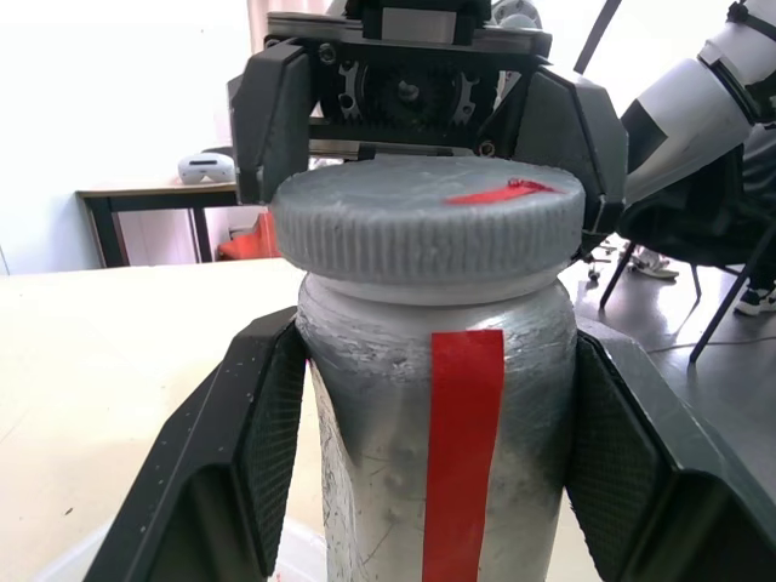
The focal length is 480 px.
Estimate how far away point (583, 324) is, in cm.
8.6
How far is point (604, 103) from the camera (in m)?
0.09
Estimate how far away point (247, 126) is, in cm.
8.9
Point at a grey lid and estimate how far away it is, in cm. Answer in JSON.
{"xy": [400, 221], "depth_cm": 6.1}
